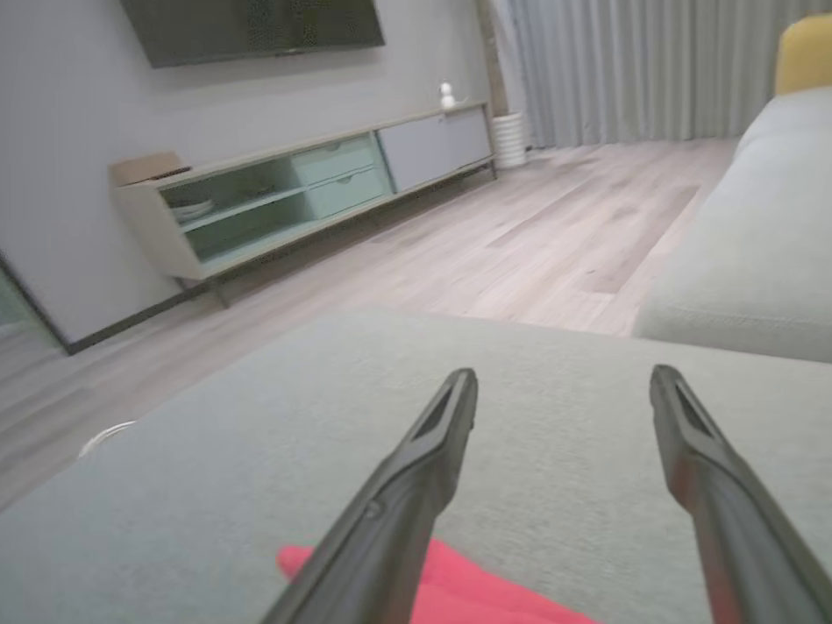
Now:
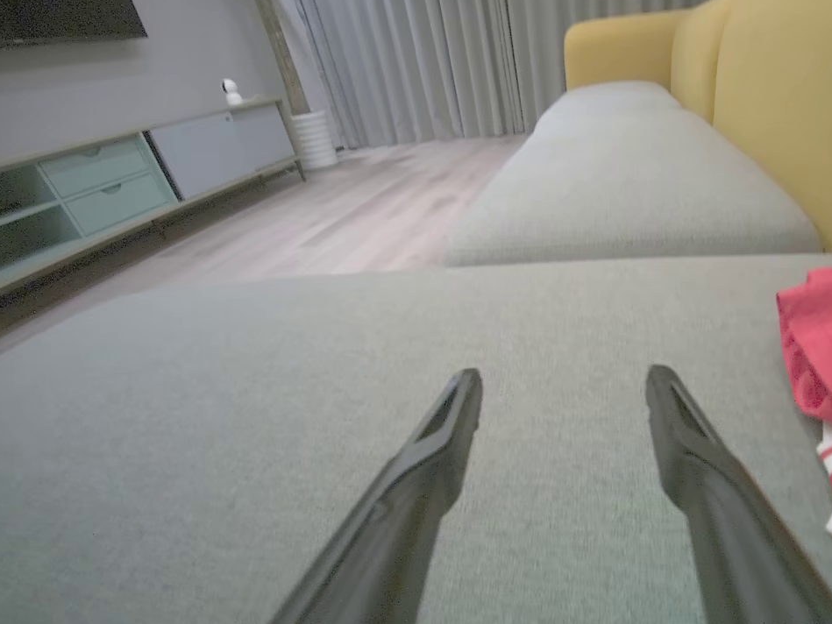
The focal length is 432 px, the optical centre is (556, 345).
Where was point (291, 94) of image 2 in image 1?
[495, 96]
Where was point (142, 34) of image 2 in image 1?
[381, 43]
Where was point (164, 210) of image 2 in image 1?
[381, 201]
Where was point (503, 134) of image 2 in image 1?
[691, 138]
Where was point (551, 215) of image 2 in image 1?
[793, 280]
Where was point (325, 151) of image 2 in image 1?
[517, 151]
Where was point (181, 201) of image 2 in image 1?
[395, 193]
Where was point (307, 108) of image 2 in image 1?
[506, 110]
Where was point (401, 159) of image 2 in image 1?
[585, 161]
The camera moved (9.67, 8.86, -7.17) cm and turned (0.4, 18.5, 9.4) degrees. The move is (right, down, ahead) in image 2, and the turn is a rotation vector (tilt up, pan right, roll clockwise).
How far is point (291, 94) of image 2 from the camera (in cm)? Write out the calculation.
In image 1: (495, 96)
Lens distortion: small
Corrected for the turn = (495, 96) rotated by (-0.4, -18.5, -9.4) degrees = (294, 97)
Shift in x = 294 - 291 = 3 px, too small to triangulate
Depth by eye ≈ 291.9 cm
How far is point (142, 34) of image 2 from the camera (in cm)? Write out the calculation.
In image 1: (381, 43)
Lens distortion: too large to triangulate
Depth by eye ≈ 200.3 cm
